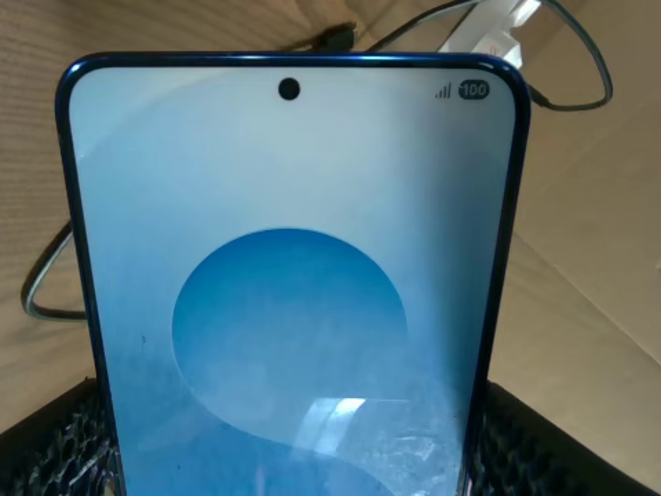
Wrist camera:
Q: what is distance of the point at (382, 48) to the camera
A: Approximately 0.311 meters.
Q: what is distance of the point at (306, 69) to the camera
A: Approximately 0.067 meters.
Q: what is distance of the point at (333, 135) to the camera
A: Approximately 0.070 meters.
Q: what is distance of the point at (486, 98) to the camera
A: Approximately 0.069 meters.
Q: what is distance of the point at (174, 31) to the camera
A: Approximately 0.164 meters.
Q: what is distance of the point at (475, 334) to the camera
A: Approximately 0.081 meters.
